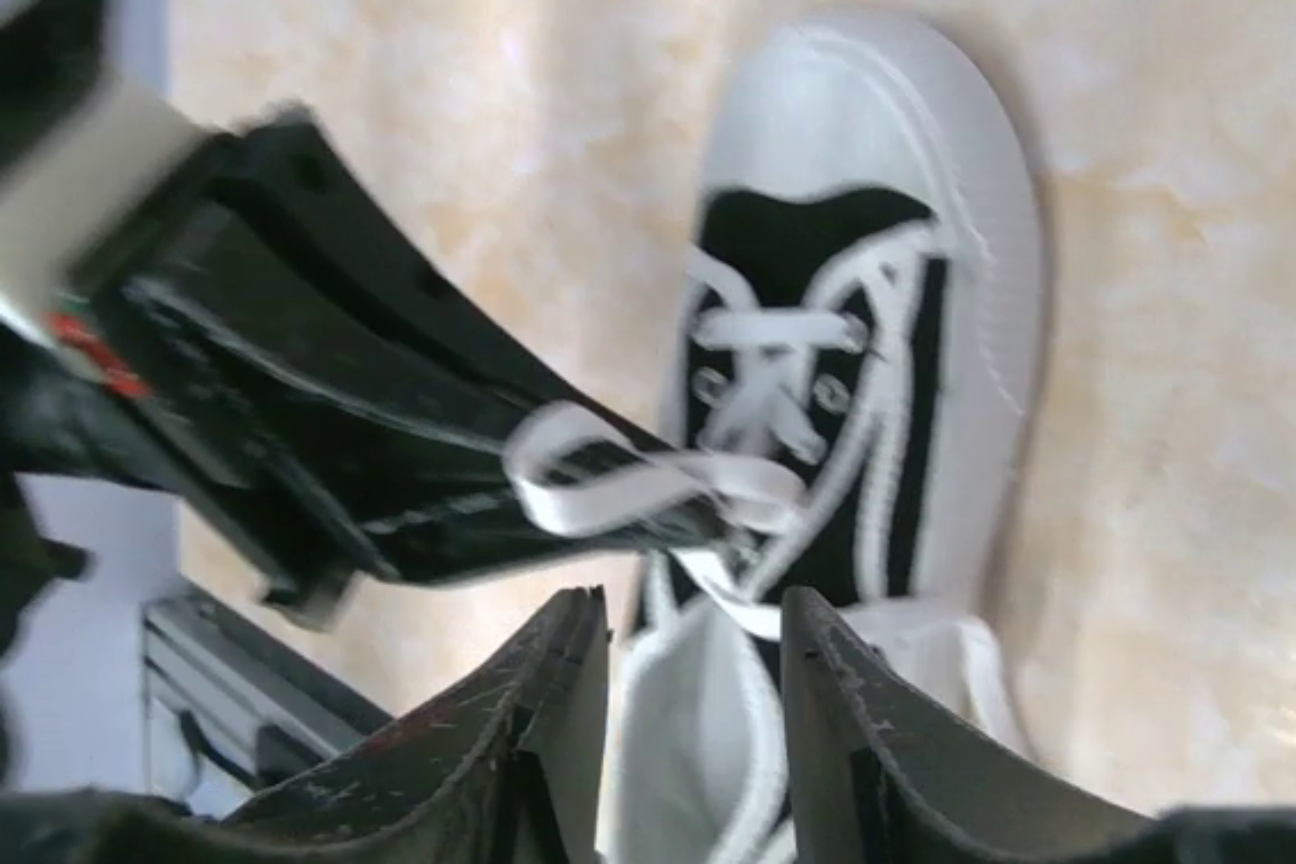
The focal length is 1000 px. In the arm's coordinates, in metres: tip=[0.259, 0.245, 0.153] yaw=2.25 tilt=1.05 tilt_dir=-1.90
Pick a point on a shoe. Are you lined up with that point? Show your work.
Shoe: pixel (845, 406)
Where the gripper would land if lowered straight down: (1076, 533)
Error right in the image ≈ -0.040 m
Error up in the image ≈ 0.031 m
Image right, in the arm's axes = (cos(yaw), sin(yaw)) = (cos(2.25), sin(2.25)) = (-0.628, 0.778)
Image up, in the arm's axes = (-sin(yaw), cos(yaw)) = (-0.778, -0.628)
Move = error right * image right + error up * image up = -0.040 * (-0.628, 0.778) + 0.031 * (-0.778, -0.628) = (0.001, -0.051) m
New position = tip + move = (0.259, 0.245) + (0.001, -0.051) = (0.260, 0.194) m
Length of the move = sqrt(0.001^2 + (-0.051)^2) = 0.051 m
Lined up (within 0.02 m)? 0.051 >= 0.02, so no
